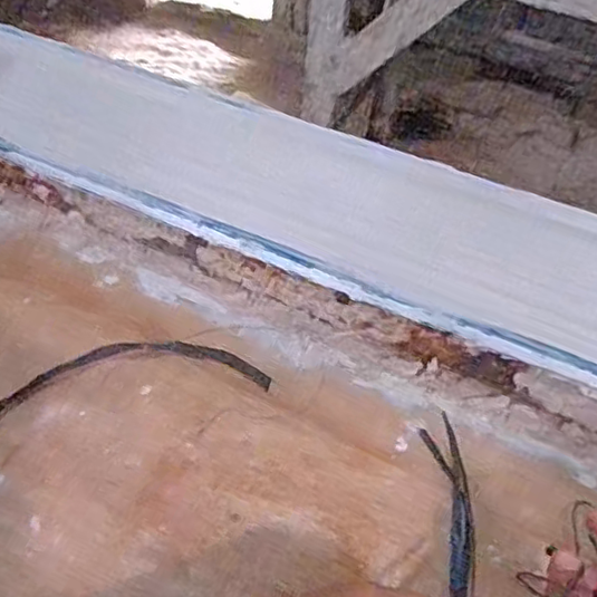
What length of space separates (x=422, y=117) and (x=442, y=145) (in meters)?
0.125

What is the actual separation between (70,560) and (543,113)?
234.3 cm

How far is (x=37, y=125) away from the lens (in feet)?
2.261

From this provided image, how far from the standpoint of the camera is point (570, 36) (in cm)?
229.1

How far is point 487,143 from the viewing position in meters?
2.497

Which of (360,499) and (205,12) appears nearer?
(360,499)

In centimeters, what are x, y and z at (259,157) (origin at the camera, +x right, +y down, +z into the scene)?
(-4.4, -14.6, 72.8)

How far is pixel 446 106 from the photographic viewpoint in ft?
8.128

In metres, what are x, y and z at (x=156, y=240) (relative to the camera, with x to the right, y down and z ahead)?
(-0.130, -0.051, 0.607)

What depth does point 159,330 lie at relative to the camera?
550 mm

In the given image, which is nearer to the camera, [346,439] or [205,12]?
[346,439]

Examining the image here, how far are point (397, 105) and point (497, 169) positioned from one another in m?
0.416

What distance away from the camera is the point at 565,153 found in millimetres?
2422

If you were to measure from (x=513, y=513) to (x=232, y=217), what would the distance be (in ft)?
1.399

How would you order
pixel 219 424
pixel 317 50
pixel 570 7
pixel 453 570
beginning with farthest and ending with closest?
pixel 317 50 → pixel 570 7 → pixel 219 424 → pixel 453 570

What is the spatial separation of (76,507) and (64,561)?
0.131 feet

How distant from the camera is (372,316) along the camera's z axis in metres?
0.551

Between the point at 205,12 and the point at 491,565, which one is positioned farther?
the point at 205,12

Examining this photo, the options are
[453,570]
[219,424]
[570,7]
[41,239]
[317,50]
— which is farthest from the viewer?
[317,50]

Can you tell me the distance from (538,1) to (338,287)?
1.008m

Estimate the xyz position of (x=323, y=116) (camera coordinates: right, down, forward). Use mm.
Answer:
(49, -407, 1602)

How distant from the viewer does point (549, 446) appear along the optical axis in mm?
509

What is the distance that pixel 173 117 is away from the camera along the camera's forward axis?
71.0cm
